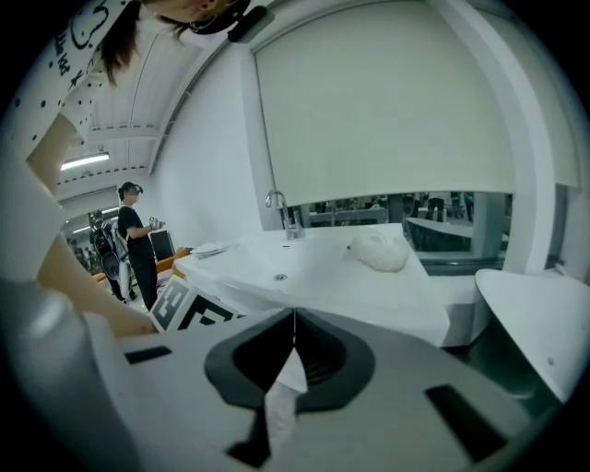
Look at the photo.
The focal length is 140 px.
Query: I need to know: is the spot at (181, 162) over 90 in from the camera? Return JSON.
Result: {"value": false}
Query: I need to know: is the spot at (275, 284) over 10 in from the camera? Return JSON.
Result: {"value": true}
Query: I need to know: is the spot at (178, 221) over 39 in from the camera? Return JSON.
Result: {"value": true}
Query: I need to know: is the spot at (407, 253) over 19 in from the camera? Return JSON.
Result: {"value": false}
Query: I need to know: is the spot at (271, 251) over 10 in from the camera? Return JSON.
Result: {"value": true}
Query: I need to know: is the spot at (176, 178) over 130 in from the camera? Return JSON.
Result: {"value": false}
